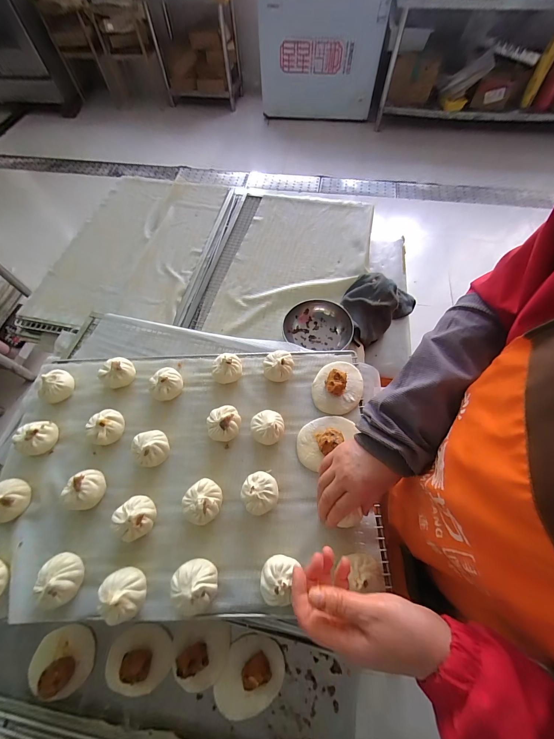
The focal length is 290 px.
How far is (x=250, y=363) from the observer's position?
0.543 m

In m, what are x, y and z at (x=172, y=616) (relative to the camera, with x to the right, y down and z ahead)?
(-0.135, 0.320, 0.380)

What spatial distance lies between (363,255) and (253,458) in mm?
592

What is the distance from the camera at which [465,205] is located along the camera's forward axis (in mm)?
1969

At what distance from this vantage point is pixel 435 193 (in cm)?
206.0

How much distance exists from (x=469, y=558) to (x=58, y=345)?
750 mm

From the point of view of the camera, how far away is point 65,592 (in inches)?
14.71

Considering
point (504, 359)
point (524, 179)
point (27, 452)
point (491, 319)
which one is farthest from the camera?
point (524, 179)

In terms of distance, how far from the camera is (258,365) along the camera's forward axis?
541 mm

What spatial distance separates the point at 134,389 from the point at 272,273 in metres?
0.443

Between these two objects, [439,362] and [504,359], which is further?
[439,362]

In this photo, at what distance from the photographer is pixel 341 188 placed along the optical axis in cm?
222.0

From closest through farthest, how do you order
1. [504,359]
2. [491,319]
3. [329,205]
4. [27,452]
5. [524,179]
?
1. [504,359]
2. [491,319]
3. [27,452]
4. [329,205]
5. [524,179]

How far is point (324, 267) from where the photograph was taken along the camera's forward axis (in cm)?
74.9

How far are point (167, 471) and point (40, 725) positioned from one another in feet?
1.234

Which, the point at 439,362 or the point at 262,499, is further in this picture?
the point at 262,499

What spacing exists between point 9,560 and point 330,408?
1.684 ft

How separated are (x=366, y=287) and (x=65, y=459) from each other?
0.689 m

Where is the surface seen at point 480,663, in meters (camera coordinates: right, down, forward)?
(0.155, 0.223, 0.221)

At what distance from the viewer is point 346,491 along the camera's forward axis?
367 millimetres

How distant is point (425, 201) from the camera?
79.50 inches

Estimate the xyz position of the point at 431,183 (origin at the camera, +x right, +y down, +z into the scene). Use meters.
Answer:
(1.148, -1.386, 2.097)

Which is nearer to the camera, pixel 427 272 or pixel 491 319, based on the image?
pixel 491 319
